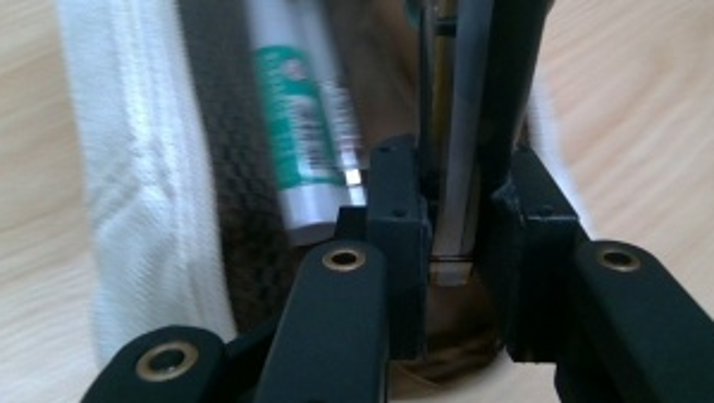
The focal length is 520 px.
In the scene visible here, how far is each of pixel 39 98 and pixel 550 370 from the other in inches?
8.46

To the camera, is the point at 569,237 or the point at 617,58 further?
the point at 617,58

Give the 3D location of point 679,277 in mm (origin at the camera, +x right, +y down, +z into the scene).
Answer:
(137, 33, 211)

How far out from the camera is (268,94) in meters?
0.191

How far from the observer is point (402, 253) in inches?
3.13

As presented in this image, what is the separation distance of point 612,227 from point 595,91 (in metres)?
0.069

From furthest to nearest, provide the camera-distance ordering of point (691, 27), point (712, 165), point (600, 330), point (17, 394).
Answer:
1. point (691, 27)
2. point (712, 165)
3. point (17, 394)
4. point (600, 330)

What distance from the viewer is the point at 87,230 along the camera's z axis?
0.186m

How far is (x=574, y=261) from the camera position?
72 millimetres

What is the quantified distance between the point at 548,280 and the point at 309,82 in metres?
0.137

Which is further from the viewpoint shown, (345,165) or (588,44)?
(588,44)

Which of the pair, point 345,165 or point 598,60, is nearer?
point 345,165

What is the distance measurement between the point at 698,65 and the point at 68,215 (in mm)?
297

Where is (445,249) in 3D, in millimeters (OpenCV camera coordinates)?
(16, 8, 92)

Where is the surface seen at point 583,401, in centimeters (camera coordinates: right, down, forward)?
(3.1, 2.8, 7.1)

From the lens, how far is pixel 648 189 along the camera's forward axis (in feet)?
0.734

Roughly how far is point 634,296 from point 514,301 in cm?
1.8

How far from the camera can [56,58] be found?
0.206 meters

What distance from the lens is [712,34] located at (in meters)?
0.264

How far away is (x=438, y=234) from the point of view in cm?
9.1

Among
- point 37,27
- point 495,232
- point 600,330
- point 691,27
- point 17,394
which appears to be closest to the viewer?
point 600,330

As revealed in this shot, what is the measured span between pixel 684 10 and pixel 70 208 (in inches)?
12.22

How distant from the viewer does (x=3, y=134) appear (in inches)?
7.60
